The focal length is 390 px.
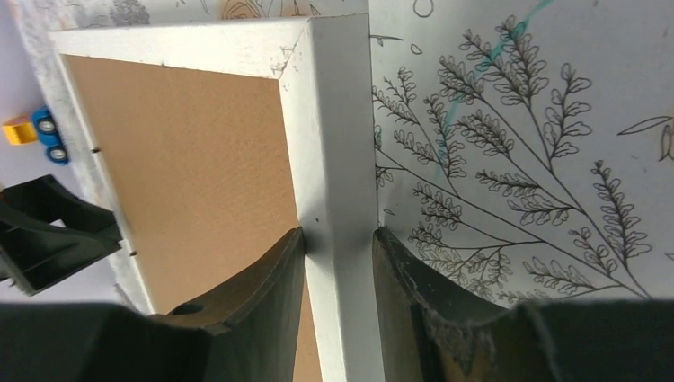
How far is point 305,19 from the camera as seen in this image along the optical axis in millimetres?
114

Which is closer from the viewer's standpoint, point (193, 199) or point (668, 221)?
point (668, 221)

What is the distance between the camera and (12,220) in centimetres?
35.0

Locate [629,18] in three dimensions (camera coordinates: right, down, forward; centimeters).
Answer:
(5.9, -3.5, 7.7)

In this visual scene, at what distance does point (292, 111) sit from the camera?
0.132 meters

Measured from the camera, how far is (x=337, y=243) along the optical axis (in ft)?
0.469

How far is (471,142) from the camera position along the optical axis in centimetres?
11.2

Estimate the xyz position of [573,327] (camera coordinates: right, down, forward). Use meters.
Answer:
(0.019, 0.011, 0.032)

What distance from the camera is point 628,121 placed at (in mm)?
83

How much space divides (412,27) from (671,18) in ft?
0.196

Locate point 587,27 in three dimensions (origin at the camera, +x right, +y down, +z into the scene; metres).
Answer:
(0.054, -0.035, 0.082)

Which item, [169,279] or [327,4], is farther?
[169,279]

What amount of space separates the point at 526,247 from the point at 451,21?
0.221 ft

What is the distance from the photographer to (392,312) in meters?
0.091

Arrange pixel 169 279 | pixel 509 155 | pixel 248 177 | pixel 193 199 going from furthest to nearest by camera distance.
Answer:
pixel 169 279 → pixel 193 199 → pixel 248 177 → pixel 509 155

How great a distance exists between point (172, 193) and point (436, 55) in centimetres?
21.3

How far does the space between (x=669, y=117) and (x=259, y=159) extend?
0.134 metres

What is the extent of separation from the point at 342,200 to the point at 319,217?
1.1cm

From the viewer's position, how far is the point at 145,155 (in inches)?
10.92

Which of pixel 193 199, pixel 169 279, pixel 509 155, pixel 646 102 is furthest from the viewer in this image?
pixel 169 279

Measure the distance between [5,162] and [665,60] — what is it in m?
0.838

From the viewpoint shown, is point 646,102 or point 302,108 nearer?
point 646,102

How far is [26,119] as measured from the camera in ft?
2.041
